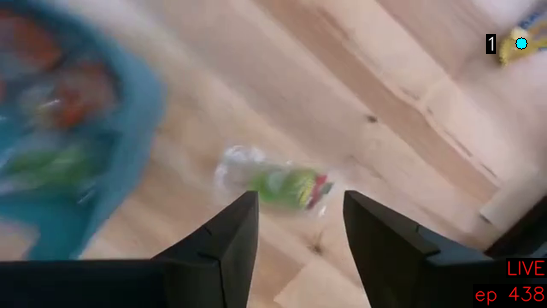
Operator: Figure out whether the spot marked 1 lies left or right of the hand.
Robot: right
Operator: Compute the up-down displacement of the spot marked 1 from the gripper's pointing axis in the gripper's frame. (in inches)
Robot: up: 2.3 inches
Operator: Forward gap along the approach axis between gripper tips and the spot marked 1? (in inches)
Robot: roughly 2.8 inches
